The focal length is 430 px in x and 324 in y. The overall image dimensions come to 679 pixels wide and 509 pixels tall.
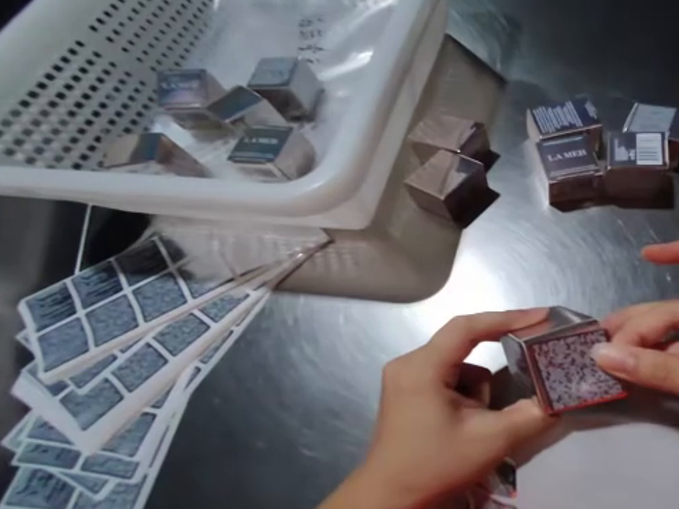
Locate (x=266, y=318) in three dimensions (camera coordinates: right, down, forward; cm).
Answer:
(-5.2, 6.6, 37.4)

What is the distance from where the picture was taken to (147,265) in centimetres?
44.8

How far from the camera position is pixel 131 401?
37.9cm

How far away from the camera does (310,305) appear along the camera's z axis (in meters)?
0.363

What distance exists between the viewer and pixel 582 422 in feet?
0.640

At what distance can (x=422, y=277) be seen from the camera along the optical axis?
33.4 cm

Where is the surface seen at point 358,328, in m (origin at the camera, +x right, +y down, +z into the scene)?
(0.014, 0.074, 0.339)

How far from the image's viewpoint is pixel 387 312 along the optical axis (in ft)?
1.108

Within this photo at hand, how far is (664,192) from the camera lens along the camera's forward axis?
0.277 metres

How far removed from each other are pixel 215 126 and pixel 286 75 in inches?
3.95

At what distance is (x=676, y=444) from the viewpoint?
17.3 centimetres

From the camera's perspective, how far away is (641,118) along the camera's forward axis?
0.274 meters

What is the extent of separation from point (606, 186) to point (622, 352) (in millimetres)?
195

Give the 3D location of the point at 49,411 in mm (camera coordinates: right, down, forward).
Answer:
(-202, 157, 410)
